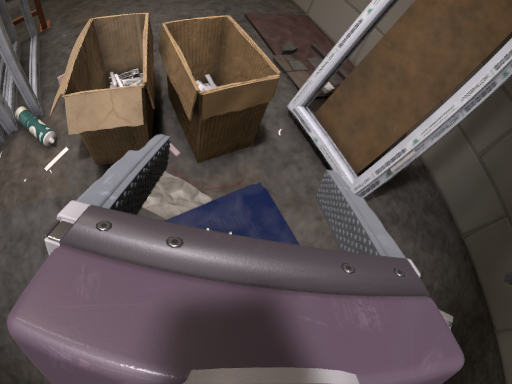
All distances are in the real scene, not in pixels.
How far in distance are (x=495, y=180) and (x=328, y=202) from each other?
875mm

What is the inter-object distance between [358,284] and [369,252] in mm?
49

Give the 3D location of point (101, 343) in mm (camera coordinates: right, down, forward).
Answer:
(-27, 27, 36)

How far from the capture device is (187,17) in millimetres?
1017

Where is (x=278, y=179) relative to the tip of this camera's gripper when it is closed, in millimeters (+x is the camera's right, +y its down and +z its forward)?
(68, -18, 547)

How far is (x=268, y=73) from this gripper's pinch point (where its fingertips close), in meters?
0.443

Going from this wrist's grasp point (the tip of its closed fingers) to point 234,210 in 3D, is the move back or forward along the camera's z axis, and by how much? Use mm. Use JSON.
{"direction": "forward", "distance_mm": 264}

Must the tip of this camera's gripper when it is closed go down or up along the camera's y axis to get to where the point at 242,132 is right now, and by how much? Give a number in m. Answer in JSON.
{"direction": "up", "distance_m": 0.135}

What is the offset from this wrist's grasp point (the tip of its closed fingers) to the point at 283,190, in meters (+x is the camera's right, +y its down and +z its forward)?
(0.081, 0.013, 0.535)

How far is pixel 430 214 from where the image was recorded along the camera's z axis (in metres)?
0.807

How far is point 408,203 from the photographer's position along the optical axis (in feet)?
2.632

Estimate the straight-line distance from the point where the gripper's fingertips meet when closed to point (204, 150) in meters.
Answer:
0.495

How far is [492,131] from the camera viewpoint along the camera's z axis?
0.601 metres

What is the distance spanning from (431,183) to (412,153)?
440 mm

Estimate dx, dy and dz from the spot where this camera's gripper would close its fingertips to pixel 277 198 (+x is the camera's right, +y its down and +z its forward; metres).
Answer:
(0.063, 0.034, 0.520)

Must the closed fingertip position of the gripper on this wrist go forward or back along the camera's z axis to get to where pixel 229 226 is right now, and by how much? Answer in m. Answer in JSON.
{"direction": "forward", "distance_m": 0.250}

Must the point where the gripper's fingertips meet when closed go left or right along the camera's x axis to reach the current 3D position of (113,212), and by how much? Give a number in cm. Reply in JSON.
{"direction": "left", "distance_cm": 3.5}

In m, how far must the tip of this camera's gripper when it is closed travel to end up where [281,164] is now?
0.579

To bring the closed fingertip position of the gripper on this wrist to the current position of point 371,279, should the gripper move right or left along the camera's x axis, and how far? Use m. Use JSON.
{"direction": "right", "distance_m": 0.041}

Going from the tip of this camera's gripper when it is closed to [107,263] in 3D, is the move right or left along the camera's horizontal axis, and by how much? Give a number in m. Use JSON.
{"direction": "left", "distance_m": 0.028}
